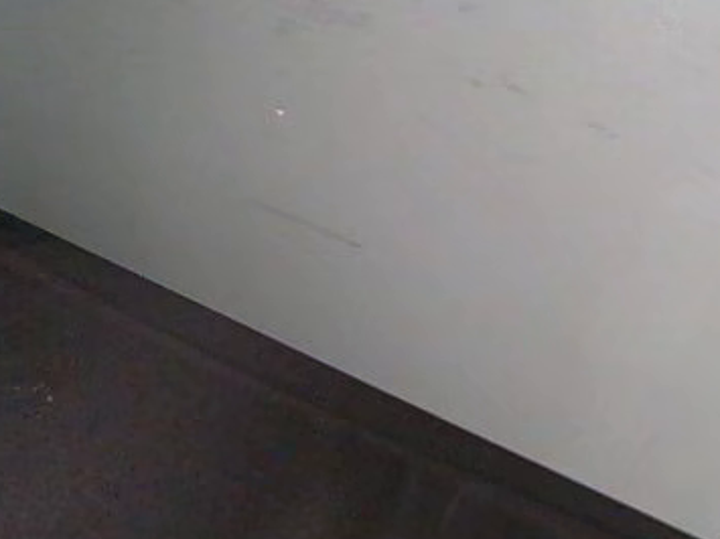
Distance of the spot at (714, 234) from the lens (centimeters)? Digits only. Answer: 63.0
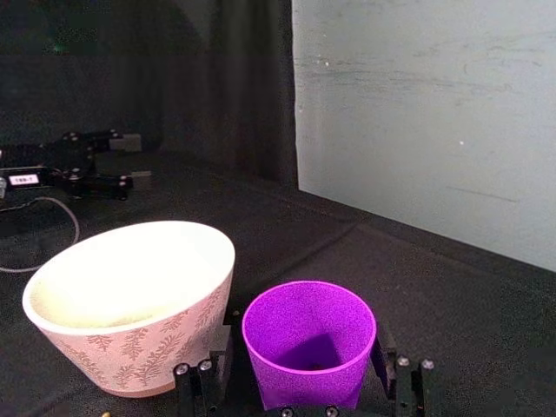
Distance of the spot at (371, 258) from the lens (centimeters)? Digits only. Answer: 35.9
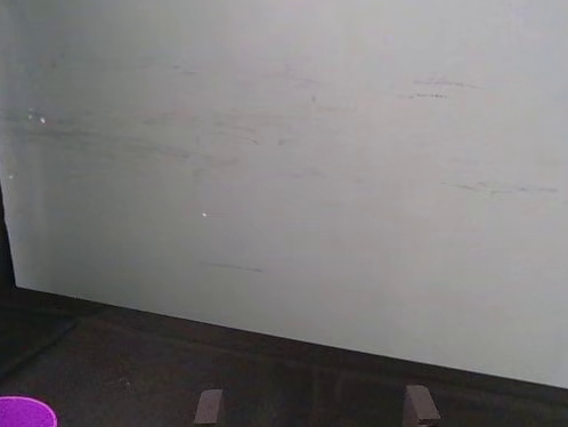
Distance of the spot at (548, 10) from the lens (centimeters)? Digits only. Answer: 60.7
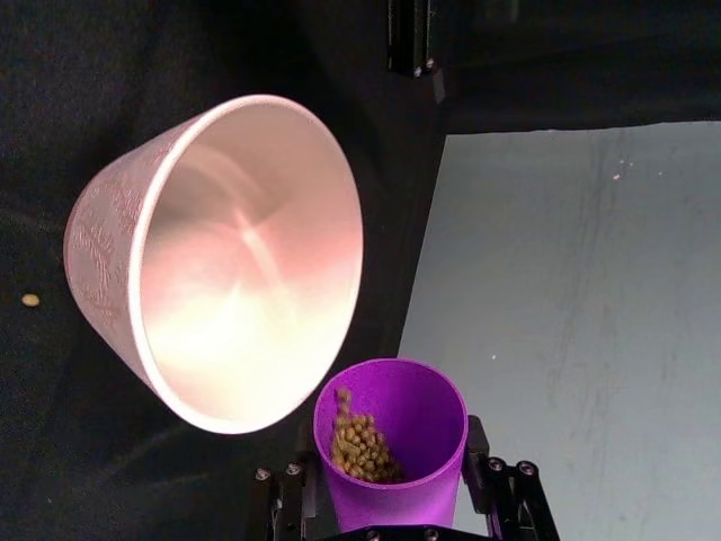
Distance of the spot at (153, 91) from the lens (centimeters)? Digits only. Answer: 20.3
